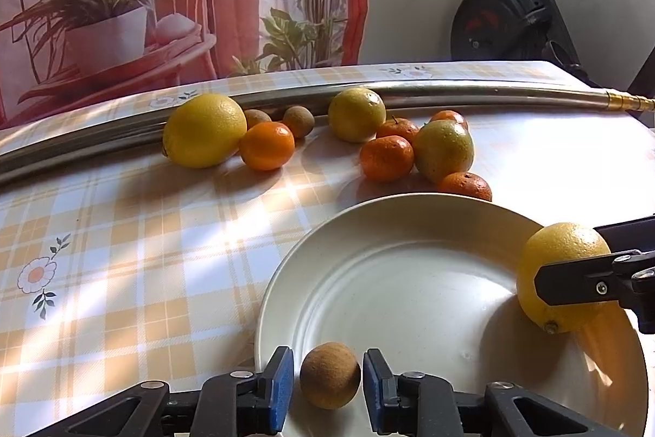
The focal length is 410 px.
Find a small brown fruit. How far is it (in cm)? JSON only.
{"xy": [330, 375], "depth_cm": 14.5}
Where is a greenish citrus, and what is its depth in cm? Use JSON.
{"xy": [444, 150], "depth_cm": 26.4}
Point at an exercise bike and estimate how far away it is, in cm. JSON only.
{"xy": [517, 24], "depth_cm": 96.4}
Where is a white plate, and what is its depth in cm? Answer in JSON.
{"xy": [387, 230], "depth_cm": 22.9}
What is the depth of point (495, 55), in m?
1.110
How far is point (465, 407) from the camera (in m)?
0.092
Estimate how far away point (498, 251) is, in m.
0.230
